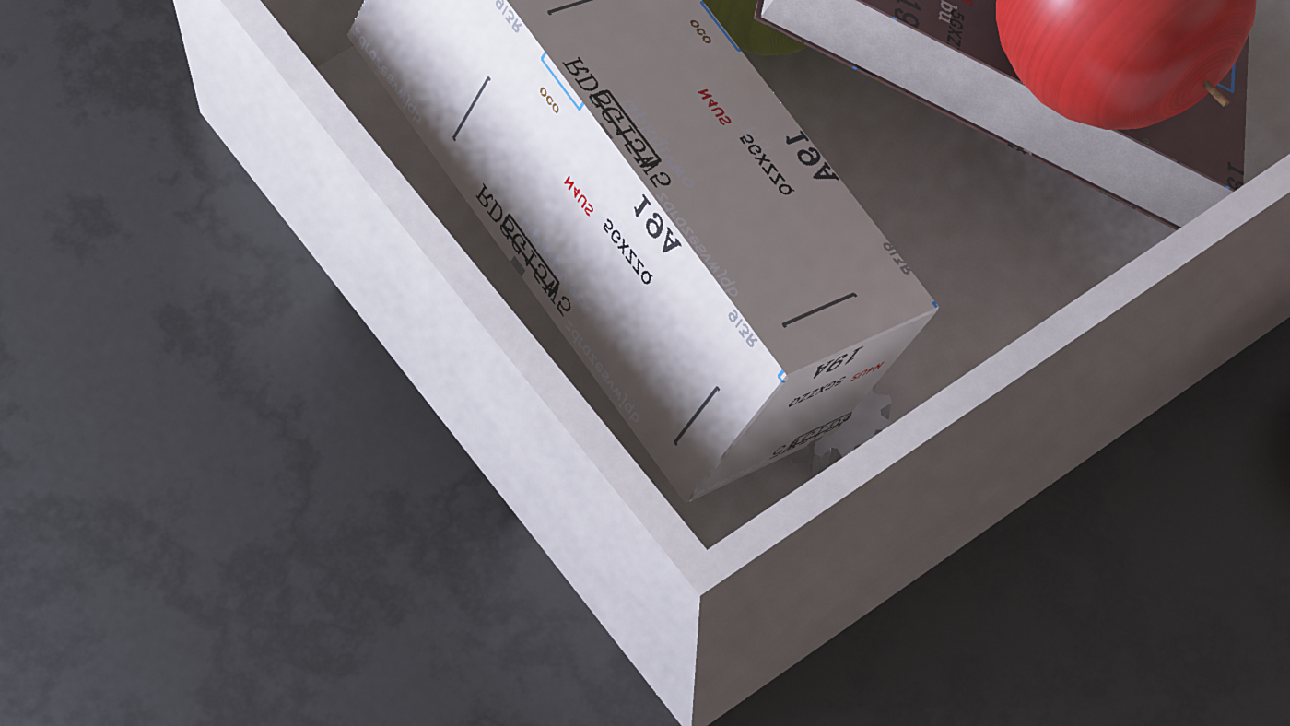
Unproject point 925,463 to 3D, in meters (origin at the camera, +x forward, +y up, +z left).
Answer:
(0.865, -0.031, -0.086)

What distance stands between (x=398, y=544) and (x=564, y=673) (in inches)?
2.89

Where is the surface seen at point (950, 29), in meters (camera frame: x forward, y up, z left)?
(0.940, 0.110, -0.101)

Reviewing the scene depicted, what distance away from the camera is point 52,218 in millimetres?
1019

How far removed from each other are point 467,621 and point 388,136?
7.55 inches

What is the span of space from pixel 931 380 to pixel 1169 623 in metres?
0.118

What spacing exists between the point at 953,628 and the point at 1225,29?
21.8cm

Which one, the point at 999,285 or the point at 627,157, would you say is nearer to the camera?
the point at 627,157

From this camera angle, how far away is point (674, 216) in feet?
2.879

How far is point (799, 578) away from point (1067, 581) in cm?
12.8

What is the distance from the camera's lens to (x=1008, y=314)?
100.1 cm

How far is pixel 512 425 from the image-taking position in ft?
2.959

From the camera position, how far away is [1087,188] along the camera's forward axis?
40.38 inches

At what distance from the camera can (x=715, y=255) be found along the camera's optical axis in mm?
875

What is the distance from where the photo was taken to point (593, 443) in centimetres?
84.7

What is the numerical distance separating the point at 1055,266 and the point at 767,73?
0.427 feet

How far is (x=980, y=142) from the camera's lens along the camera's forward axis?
1.034 meters

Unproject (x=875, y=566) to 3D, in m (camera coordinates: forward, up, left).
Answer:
(0.916, -0.066, -0.075)

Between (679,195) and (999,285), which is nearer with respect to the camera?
(679,195)

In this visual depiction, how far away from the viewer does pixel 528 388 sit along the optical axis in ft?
2.821
